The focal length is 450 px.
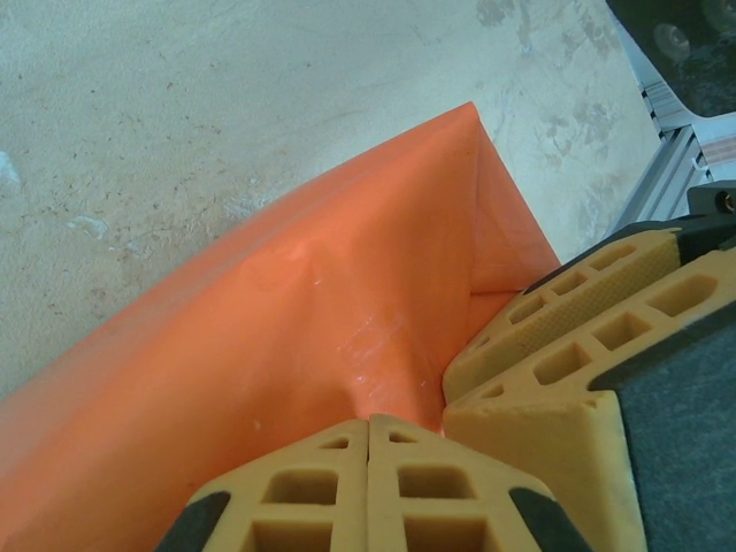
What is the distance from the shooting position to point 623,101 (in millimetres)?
497

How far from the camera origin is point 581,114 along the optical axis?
445mm

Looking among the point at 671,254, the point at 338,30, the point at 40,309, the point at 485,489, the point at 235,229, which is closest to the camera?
the point at 485,489

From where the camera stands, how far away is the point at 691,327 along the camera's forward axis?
0.07 metres

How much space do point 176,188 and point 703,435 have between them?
0.735 ft

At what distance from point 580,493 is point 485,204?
0.08 m

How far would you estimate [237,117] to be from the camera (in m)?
0.24

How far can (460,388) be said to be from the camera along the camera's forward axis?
109 mm

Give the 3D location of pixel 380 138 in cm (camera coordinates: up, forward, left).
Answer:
(9.0, 29.9, -1.1)

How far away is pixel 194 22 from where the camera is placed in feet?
0.77

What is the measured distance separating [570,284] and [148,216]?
0.619 feet

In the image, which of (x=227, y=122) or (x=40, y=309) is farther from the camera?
(x=227, y=122)

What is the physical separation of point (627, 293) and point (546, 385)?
0.04 metres

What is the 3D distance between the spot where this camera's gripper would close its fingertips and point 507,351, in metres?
0.04

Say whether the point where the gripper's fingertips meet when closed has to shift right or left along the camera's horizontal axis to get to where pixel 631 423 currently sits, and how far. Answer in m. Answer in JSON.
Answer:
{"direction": "right", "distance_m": 0.039}

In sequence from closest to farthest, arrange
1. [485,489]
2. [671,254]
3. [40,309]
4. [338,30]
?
[485,489] → [671,254] → [40,309] → [338,30]

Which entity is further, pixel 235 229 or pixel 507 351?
pixel 235 229

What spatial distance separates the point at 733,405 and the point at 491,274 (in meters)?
0.07

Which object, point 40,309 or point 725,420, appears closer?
point 725,420

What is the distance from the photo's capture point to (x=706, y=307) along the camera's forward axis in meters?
0.07

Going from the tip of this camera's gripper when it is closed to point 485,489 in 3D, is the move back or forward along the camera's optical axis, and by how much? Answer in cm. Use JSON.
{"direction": "back", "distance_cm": 3.0}

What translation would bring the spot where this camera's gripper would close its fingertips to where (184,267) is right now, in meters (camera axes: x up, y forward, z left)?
(0.037, 0.123, 0.087)

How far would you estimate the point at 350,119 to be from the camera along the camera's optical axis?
0.941 ft

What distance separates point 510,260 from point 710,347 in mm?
65

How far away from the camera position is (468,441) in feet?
0.29

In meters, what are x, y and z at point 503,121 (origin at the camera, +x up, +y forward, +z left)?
(0.127, 0.374, -0.117)

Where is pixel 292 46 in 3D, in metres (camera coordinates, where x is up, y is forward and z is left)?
(0.136, 0.268, 0.042)
